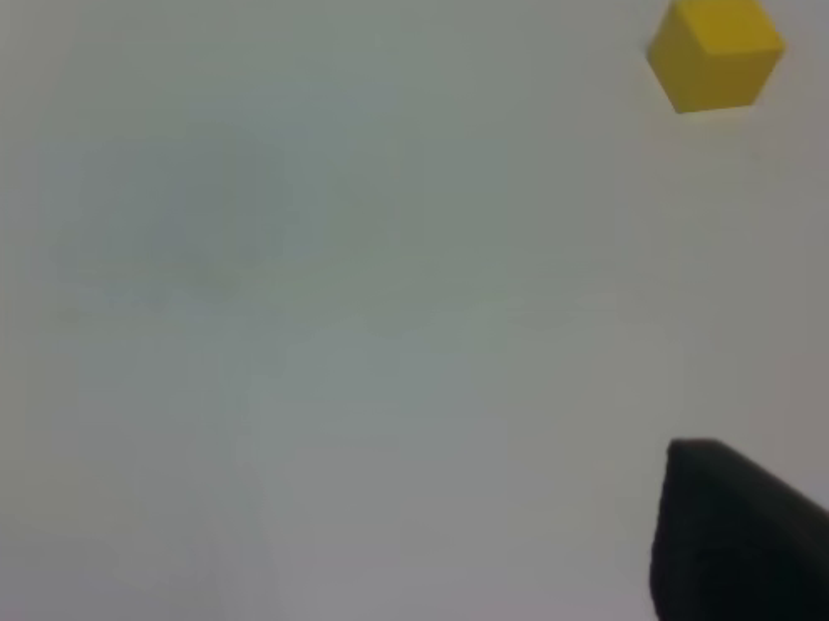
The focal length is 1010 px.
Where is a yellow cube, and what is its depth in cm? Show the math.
Pixel: (712, 51)
Opposite edges: (647, 57), (785, 42)
Size in the image = sqrt((785 - 647)^2 + (57 - 42)^2) = 139 px
Actual size ≈ 6.3 cm
Depth = focal length * actual size / size in the image = 1010 * 6.3 / 139 = 45.8 cm
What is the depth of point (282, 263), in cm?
42.9
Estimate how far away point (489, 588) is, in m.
0.354
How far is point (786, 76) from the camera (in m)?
0.506
